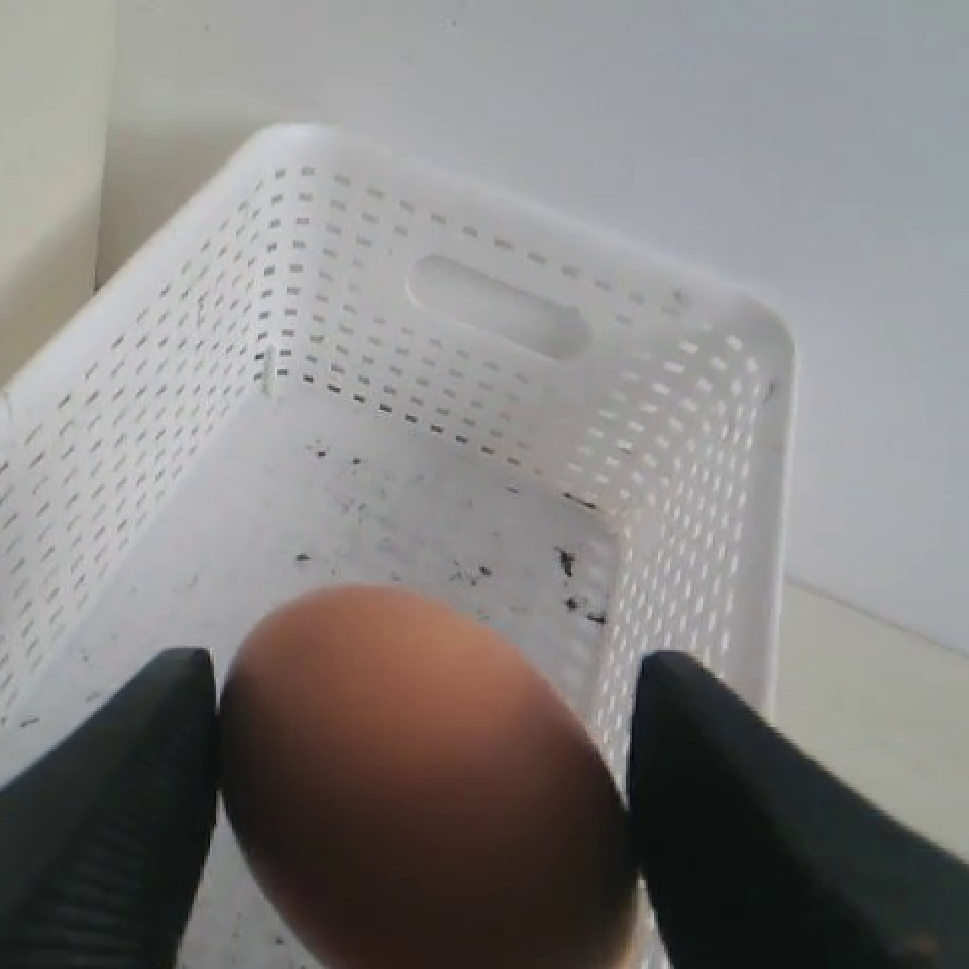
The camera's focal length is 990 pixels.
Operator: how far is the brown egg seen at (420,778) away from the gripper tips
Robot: 1.7 centimetres in a straight line.
